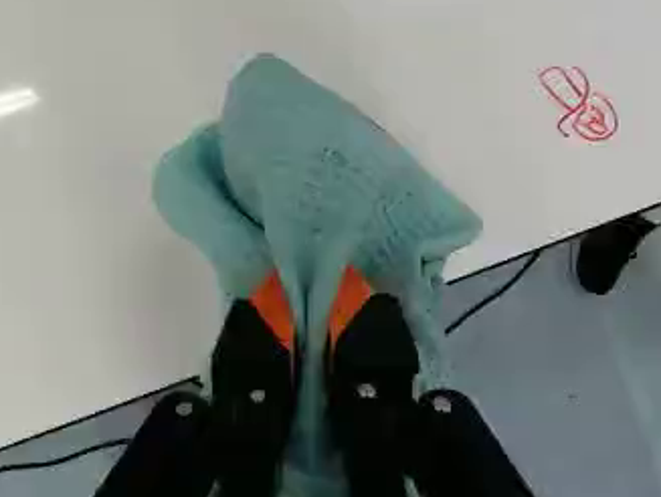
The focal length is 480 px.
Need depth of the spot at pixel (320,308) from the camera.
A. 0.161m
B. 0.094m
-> A
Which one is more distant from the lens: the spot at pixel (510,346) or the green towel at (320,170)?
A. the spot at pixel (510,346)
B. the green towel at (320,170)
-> A
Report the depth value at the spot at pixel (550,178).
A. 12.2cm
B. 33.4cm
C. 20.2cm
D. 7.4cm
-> B
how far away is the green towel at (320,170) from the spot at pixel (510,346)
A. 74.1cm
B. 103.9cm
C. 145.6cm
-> B
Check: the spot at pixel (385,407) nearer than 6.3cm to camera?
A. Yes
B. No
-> B
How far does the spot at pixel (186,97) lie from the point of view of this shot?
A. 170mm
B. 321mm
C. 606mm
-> B
